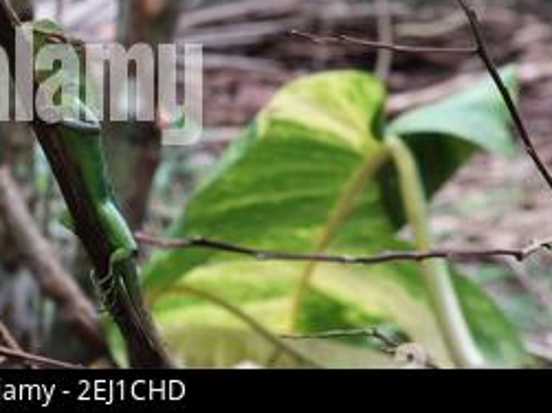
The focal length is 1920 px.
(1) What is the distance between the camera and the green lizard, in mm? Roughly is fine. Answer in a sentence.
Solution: Its depth is about 584 mm.
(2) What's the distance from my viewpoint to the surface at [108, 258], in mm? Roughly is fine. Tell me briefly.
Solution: 605 mm.
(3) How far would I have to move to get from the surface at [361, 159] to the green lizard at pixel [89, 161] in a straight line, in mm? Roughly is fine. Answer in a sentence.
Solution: It's about 429 mm.
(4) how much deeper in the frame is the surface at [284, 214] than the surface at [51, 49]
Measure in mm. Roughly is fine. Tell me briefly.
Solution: About 420 mm.
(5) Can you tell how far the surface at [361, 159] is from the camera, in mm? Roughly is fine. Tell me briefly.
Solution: About 990 mm from the camera.
